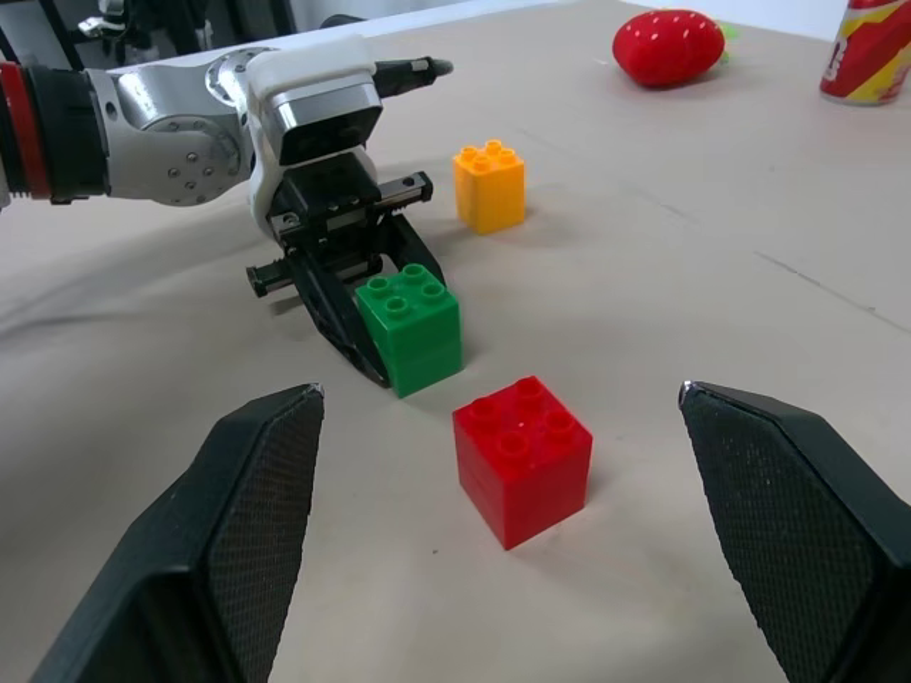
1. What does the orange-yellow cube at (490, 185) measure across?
about 4 centimetres
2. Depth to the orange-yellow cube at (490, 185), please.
about 31 centimetres
